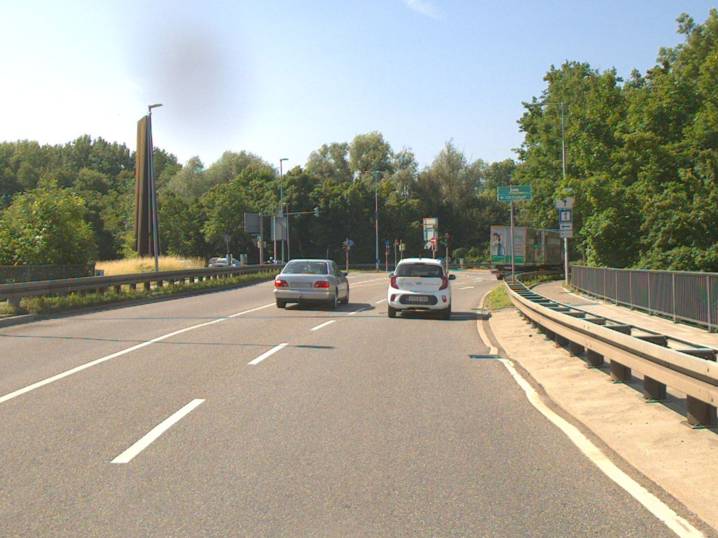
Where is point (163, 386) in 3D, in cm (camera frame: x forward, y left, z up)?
(1030, 227, -130)

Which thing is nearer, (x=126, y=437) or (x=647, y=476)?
(x=647, y=476)

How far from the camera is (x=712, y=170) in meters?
30.4

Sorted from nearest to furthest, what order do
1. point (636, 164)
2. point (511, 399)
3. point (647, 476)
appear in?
point (647, 476) → point (511, 399) → point (636, 164)

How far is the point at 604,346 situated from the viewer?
9.63 metres

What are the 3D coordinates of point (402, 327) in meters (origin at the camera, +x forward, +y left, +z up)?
(19.42, -0.95, -1.21)

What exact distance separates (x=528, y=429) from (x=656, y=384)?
5.22 feet

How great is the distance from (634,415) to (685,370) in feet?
3.47

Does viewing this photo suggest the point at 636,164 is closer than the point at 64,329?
No

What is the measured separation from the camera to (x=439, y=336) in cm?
1716

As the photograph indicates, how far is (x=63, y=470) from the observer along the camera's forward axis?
6.23 m

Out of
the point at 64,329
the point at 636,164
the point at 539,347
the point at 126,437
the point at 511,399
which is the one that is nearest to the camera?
the point at 126,437

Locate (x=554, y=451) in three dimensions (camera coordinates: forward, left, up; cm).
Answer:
(709, -155, -139)

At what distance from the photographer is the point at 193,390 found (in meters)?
9.99

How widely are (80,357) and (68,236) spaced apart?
60.0 feet

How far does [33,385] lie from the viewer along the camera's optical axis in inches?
399

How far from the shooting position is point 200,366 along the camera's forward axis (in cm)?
1201

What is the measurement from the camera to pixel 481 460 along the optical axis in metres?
6.82

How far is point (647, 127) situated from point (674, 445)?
33.7 m

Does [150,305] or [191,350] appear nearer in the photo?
[191,350]

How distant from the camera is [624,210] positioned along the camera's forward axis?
35.9m

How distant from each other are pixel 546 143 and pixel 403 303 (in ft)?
93.3

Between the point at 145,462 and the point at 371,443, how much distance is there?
182 cm
